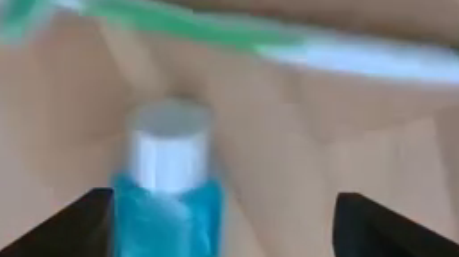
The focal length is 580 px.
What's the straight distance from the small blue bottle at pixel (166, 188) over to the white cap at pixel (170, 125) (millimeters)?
17 millimeters.
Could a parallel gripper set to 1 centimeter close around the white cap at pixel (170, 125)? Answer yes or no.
No.
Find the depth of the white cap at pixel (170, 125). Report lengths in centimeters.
16.0 centimeters.
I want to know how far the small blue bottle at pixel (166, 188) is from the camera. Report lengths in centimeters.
15.7 centimeters.
